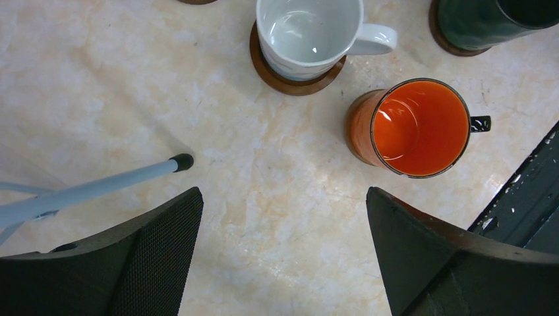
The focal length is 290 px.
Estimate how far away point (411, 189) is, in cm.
34.6
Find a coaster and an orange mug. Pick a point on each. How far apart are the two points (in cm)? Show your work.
Coaster: pixel (290, 87), depth ≈ 32.0 cm
Orange mug: pixel (410, 123), depth ≈ 32.5 cm
Gap in the image plane ≈ 14.3 cm
Depth gap = 32.5 - 32.0 = 0.5 cm
Total distance = √(gap in the image plane² + depth gap²) = √(14.3² + 0.5²) = 14.3 cm
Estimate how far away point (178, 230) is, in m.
0.11
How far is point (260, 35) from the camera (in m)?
0.23
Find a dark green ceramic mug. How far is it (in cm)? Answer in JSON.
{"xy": [476, 24], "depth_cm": 27.1}
